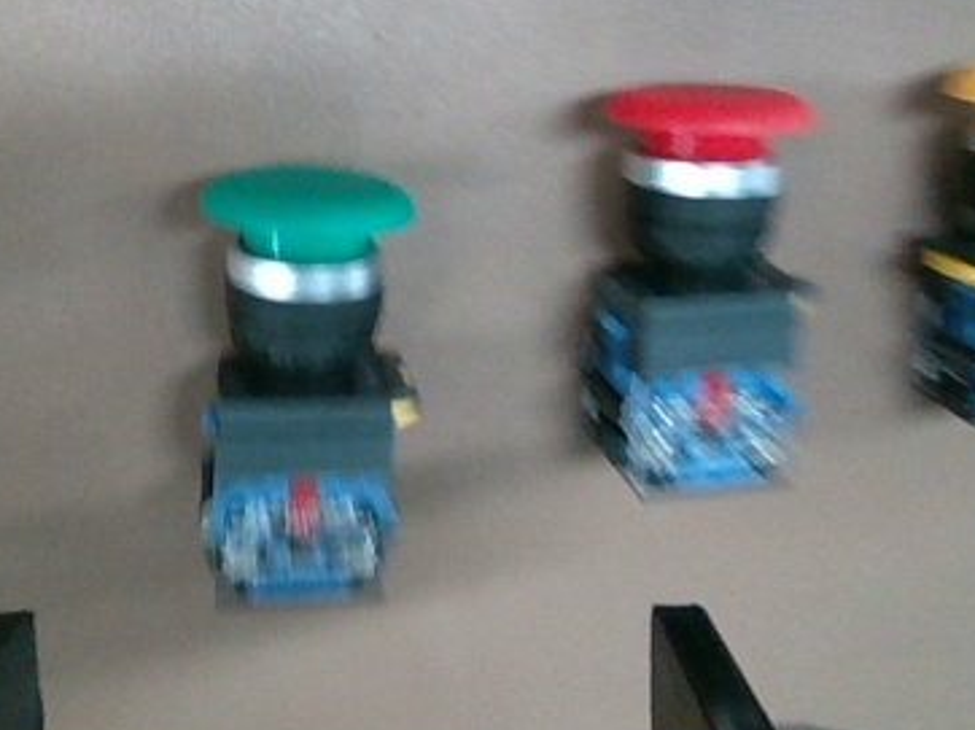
1. What is the true length of the green-capped button at 289,214, not its size in pixels?
It comes to about 1.4 inches.
2. What's the z-distance of the green-capped button at 289,214 from the camera?
I'd say 6.9 inches.
3. Looking at this photo, what's the depth of the red-capped button at 685,122?
7.3 inches.
